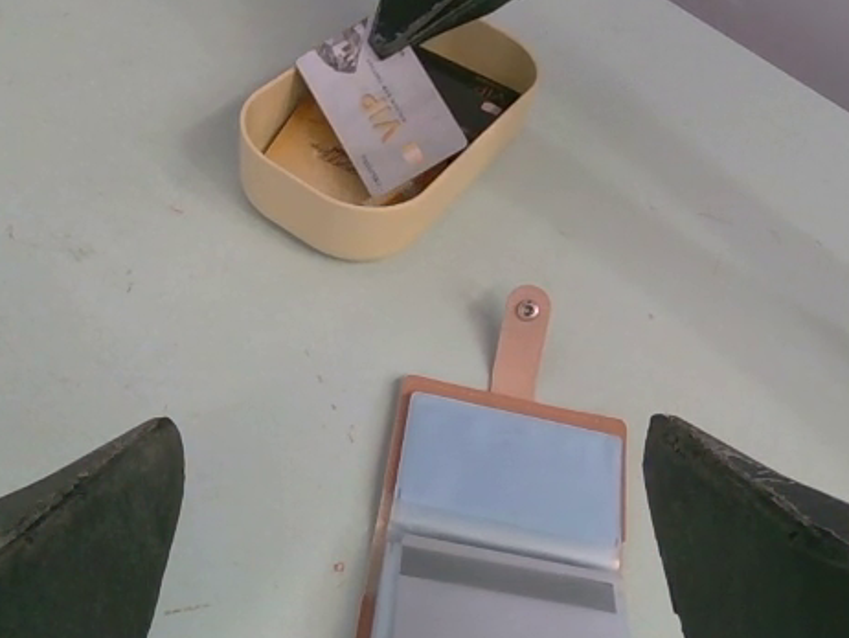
What's the biggest dimension of the pale credit card at (x=375, y=96)? Tell me briefly.
=> I'd guess 8.3 centimetres.
From this photo, how wide is the pale credit card at (x=375, y=96)? Tell me briefly.
=> About 5.4 centimetres, judging by the image.
camera to the pale credit card at (x=375, y=96) distance pls
Tell me briefly.
=> The camera is 39.5 centimetres from the pale credit card at (x=375, y=96).
